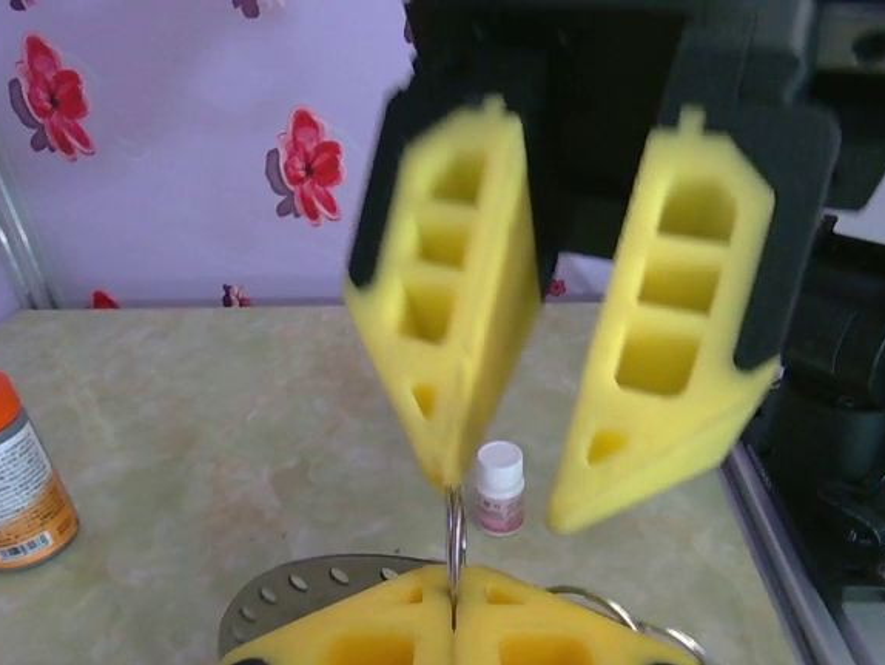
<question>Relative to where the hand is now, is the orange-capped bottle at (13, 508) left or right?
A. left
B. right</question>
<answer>A. left</answer>
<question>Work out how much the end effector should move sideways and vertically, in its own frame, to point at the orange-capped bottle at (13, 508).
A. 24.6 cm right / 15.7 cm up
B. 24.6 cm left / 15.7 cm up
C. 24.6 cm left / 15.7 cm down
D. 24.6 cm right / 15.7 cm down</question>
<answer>C. 24.6 cm left / 15.7 cm down</answer>
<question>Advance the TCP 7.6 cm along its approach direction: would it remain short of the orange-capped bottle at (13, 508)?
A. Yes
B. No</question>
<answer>A. Yes</answer>
